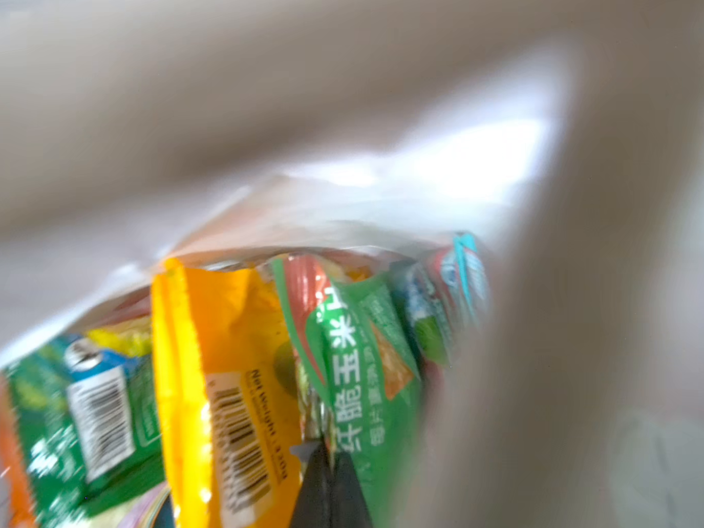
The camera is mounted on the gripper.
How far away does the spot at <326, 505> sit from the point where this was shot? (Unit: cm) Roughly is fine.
approx. 7 centimeters
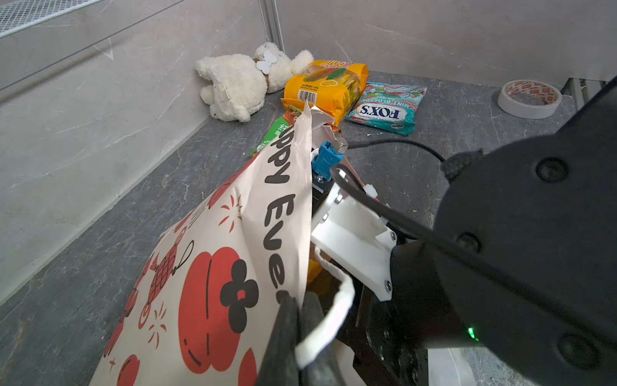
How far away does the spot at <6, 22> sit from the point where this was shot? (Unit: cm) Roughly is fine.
approx. 27 centimeters
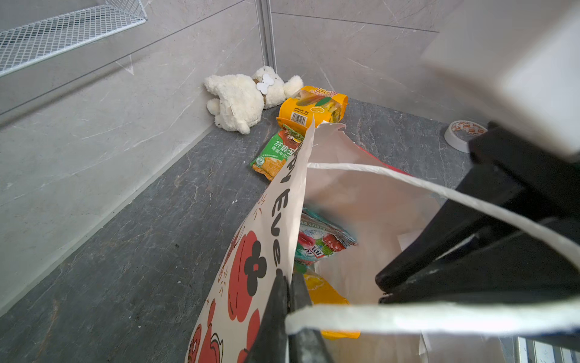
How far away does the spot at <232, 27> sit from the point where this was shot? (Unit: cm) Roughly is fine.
approx. 59 centimeters
